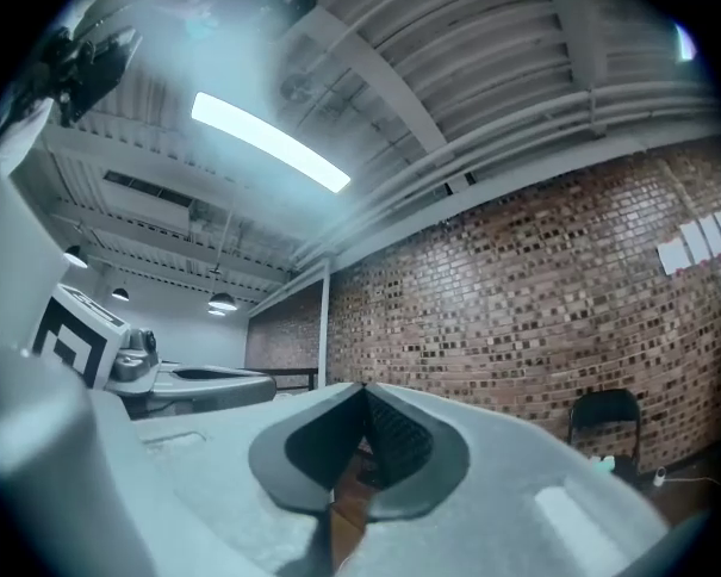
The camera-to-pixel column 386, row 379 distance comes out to 1.65 meters.
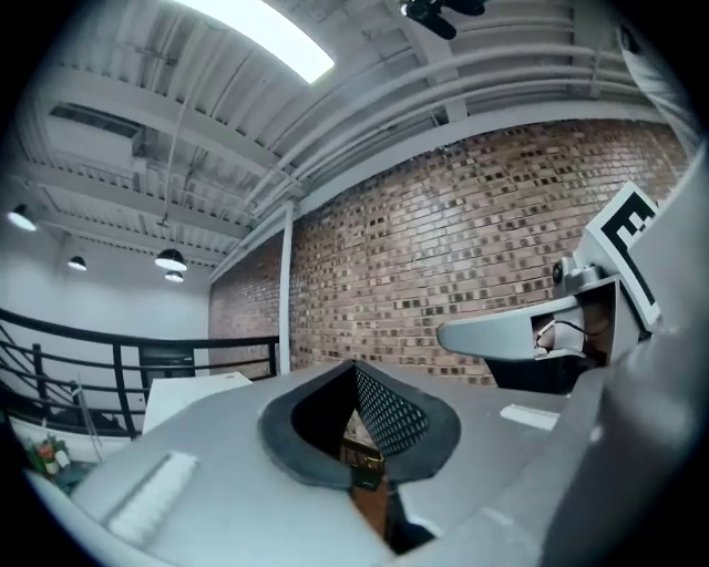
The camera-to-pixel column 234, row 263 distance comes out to 3.43 meters.
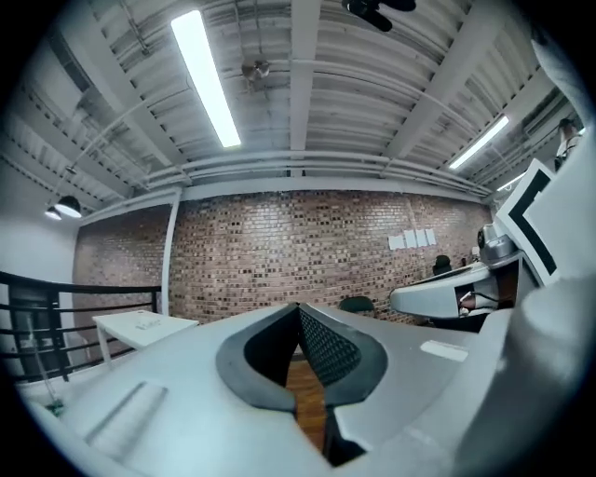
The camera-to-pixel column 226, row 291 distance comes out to 1.69 meters.
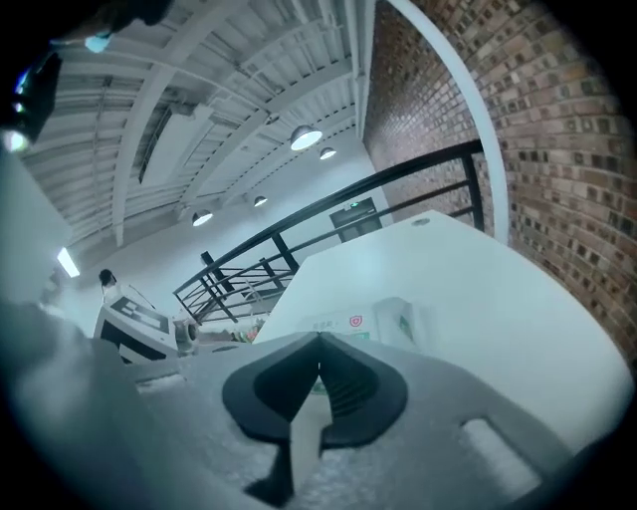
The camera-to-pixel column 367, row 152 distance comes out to 4.82 meters.
